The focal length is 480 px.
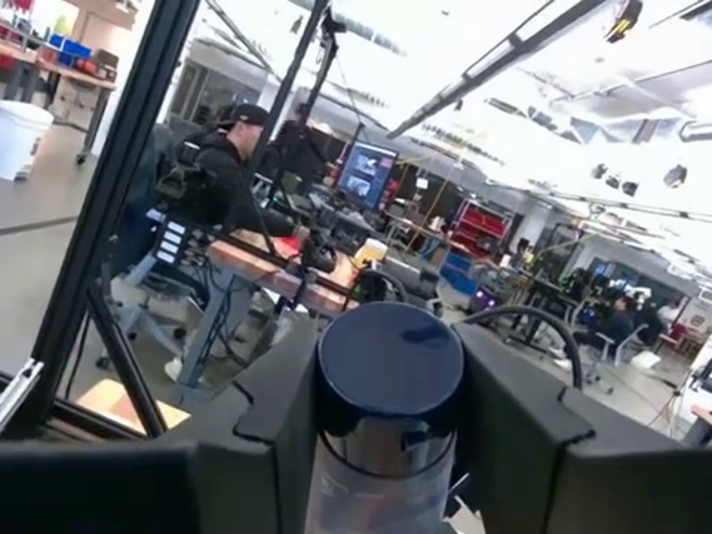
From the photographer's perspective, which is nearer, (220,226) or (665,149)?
(220,226)

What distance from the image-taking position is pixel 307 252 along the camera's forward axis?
1.885m

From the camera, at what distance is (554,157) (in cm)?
515.4

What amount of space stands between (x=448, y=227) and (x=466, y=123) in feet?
3.742

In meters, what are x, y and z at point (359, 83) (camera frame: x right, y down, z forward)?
(0.034, -1.823, 4.782)

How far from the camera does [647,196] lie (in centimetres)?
498.9

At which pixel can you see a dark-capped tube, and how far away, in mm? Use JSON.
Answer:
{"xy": [390, 389], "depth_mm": 88}

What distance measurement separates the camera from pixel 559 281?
551.8 centimetres

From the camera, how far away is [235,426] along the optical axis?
62 millimetres

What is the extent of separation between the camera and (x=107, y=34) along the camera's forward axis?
4.701 m

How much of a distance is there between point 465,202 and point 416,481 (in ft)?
18.119

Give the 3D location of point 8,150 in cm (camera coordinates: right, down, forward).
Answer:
(-274.4, -91.7, 369.2)

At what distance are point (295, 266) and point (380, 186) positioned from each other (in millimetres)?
1479

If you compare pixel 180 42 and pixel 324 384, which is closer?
pixel 324 384

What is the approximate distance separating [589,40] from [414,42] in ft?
4.671

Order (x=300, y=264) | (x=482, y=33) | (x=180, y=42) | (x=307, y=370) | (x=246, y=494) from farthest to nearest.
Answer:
(x=482, y=33)
(x=300, y=264)
(x=180, y=42)
(x=307, y=370)
(x=246, y=494)

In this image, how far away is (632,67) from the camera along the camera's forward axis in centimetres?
382.7

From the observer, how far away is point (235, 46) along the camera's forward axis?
480.3 centimetres
